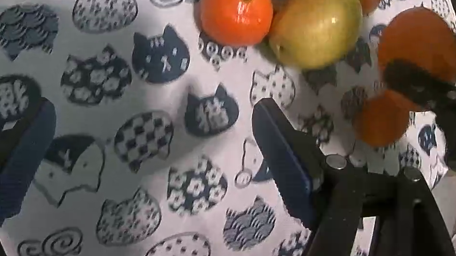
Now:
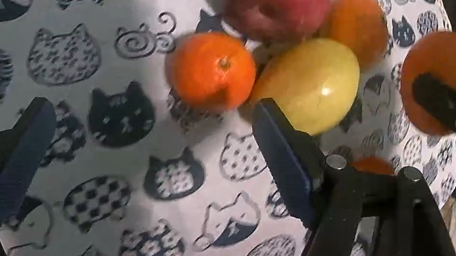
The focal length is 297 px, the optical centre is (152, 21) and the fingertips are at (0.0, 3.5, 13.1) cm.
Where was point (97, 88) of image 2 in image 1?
[138, 32]
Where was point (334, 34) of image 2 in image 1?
out of view
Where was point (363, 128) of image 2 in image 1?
[372, 71]
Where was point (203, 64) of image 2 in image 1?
[229, 1]
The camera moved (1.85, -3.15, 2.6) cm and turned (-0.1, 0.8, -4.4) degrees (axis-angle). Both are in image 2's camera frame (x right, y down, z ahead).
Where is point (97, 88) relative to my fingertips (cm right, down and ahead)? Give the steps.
In image 1: (138, 32)
Lens distortion: small
Without the rotation = (138, 32) rotated by (0.1, -0.8, 4.4) degrees = (133, 30)
Disparity in y = 30 - 88 = -58 px
Pixels from centre = 30 - 21 = 9 px
Depth = (focal length * move down - pixels from centre * move ahead) / disparity = (297 * (-3.15) - 9 * 2.6) / (-58) = (-935.55 - 23.4) / (-58) = -958.95 / (-58) = 16.5 cm
Right of the camera = (x - centre x) * depth / focal length = (97 - 152) * 16.5 / 297 = -3.1 cm
Down from the camera = (y - centre y) * depth / focal length = (88 - 21) * 16.5 / 297 = 3.7 cm
Offset = (right, down, depth) - fingertips = (-3.1, 3.7, 16.5) - (0.0, 3.5, 13.1) = (-3.1, 0.2, 3.4) cm
Between the fingers? no
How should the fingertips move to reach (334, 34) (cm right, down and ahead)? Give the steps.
In image 1: out of view, so can't triangulate
Depth ~ 18.3 cm
Right of the camera ~ 13.0 cm
Down from the camera ~ 1.0 cm
Offset = (right, down, depth) - fingertips = (13.0, 1.0, 18.3) - (0.0, 3.5, 13.1) = (13.0, -2.5, 5.2) cm
Between the fingers? no
